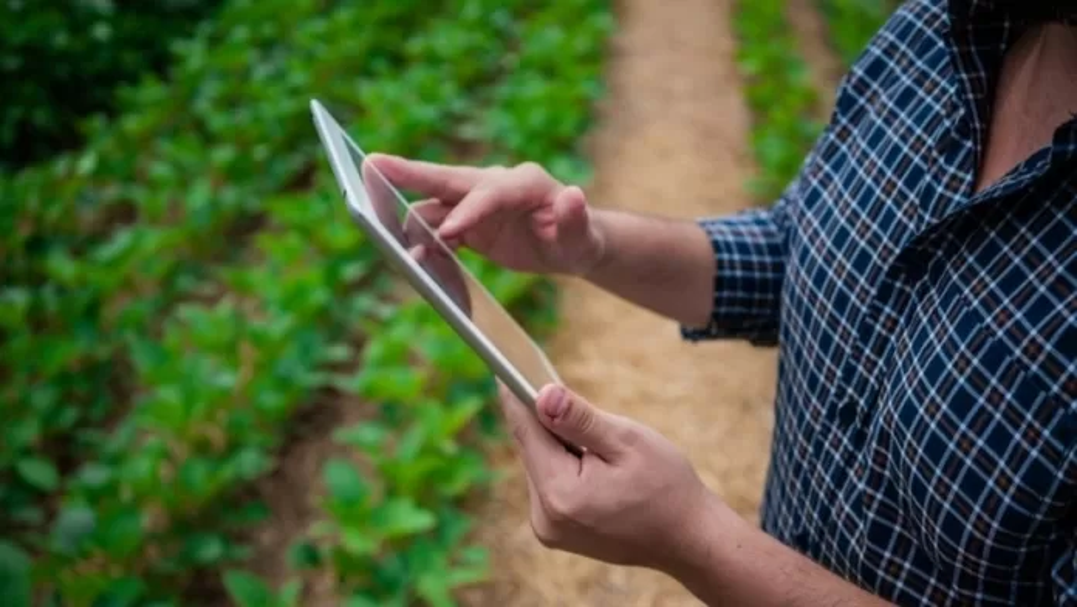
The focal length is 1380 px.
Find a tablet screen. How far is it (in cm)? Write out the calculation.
Location: (446, 268)
Edge pixels: (341, 132), (548, 383)
Apparent span = sqrt((548 - 341)**2 + (383 - 132)**2) = 325 px
Actual span ~ 19.4 cm
Depth = focal length * actual span / apparent span = 1380 * 19.4 / 325 = 82.4 cm
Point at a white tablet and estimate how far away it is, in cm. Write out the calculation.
Location: (432, 265)
Edge pixels: (311, 101), (537, 389)
Apparent span = sqrt((537 - 311)**2 + (389 - 101)**2) = 366 px
Actual span ~ 20.9 cm
Depth = focal length * actual span / apparent span = 1380 * 20.9 / 366 = 78.8 cm
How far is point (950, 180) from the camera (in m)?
0.751
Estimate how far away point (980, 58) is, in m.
0.750
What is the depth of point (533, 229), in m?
0.882
